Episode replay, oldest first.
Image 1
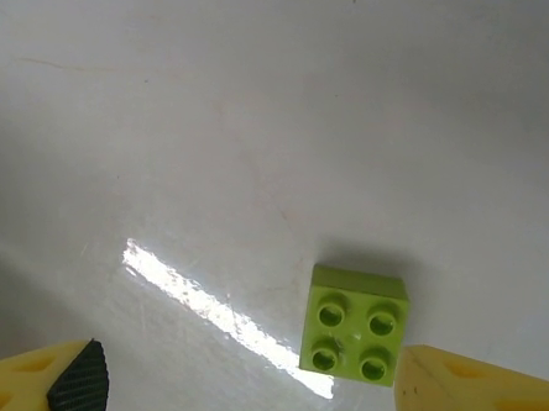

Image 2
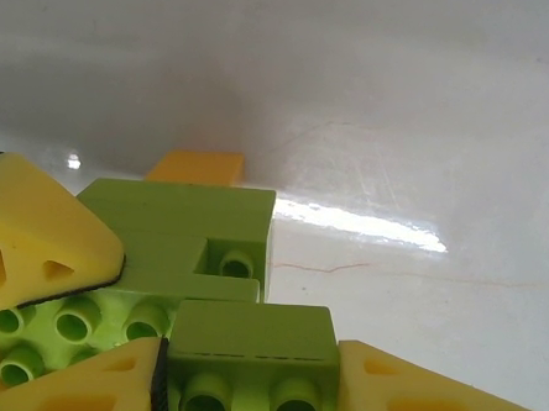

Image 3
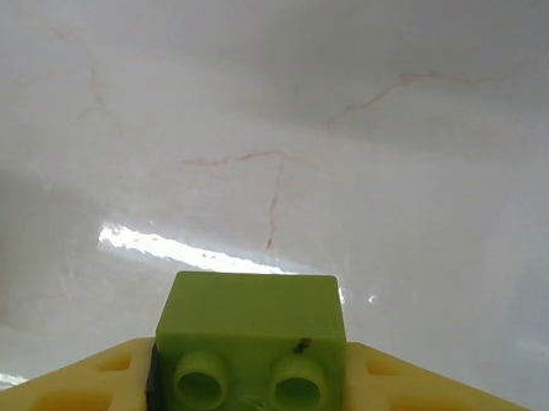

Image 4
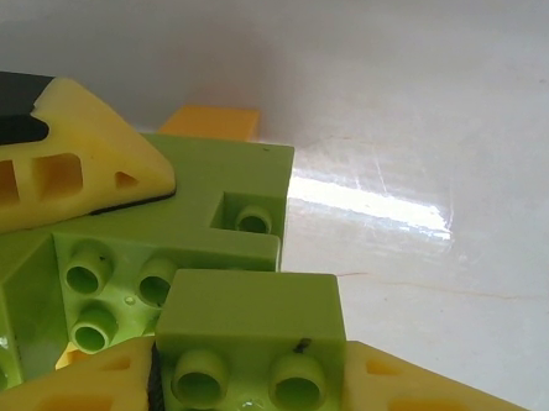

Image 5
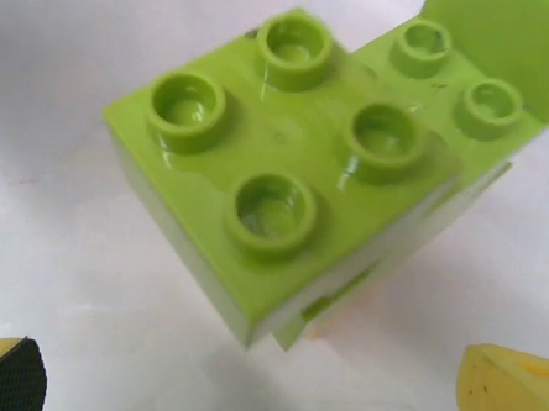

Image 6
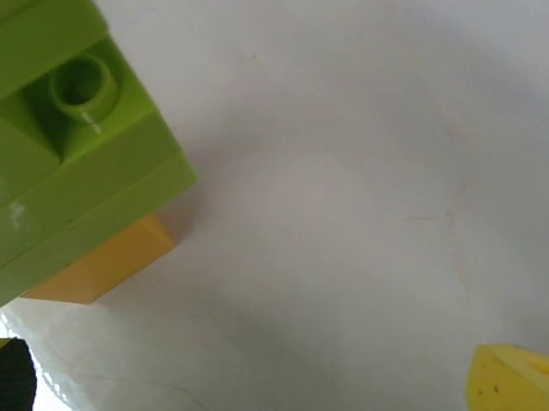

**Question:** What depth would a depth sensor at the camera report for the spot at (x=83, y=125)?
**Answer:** 6.5 cm

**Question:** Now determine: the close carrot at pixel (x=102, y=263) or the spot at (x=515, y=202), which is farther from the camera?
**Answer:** the spot at (x=515, y=202)

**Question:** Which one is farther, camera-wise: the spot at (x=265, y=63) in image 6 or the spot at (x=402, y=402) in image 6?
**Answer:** the spot at (x=265, y=63) in image 6

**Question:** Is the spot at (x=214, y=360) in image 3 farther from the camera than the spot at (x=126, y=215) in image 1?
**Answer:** no

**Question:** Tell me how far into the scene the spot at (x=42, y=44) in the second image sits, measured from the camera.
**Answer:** 18.9 cm

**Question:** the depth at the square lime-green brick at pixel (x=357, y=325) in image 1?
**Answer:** 16.2 cm

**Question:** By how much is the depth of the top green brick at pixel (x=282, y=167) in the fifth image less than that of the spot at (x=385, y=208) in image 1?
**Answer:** 11.4 cm

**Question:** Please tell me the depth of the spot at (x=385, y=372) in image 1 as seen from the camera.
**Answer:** 15.9 cm

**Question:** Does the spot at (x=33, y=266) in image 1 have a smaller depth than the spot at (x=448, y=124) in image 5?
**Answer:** no

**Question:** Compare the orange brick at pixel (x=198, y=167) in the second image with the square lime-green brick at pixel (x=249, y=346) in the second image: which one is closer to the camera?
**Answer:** the square lime-green brick

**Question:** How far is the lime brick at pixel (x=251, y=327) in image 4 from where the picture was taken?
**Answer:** 8.1 cm

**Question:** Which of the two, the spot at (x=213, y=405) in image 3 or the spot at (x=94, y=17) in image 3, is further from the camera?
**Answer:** the spot at (x=94, y=17) in image 3

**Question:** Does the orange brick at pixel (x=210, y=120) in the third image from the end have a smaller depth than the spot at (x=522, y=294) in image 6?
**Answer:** no

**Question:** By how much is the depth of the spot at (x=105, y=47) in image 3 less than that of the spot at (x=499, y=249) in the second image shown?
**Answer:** 4.5 cm

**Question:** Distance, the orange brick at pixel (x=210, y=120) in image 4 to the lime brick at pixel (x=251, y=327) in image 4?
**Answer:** 11.4 cm

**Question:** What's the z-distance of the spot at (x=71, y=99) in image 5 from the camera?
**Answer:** 20.4 cm

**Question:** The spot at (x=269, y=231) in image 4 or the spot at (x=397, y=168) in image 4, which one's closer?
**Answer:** the spot at (x=269, y=231) in image 4

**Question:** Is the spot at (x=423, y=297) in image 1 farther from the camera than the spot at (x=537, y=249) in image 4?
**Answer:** no

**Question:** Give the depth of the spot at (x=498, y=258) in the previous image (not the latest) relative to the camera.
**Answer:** 19.0 cm

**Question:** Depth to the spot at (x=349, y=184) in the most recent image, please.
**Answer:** 14.5 cm

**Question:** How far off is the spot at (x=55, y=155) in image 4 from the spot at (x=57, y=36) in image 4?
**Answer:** 10.8 cm

